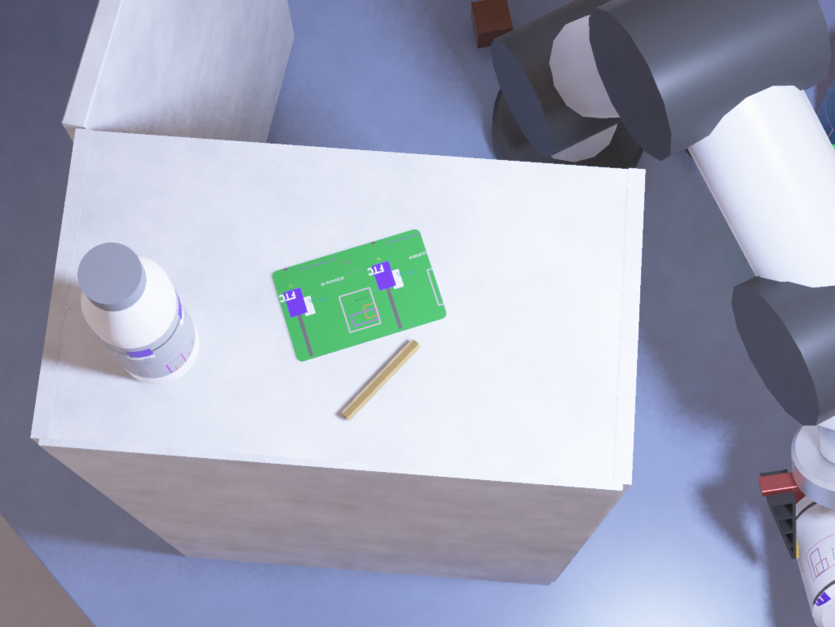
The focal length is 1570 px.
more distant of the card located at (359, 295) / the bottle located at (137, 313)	The card.
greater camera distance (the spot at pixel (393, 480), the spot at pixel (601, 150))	The spot at pixel (601, 150).
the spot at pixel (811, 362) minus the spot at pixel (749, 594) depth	-332 millimetres.
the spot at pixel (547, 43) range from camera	1269 millimetres.
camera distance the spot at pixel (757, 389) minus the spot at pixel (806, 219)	378 millimetres.
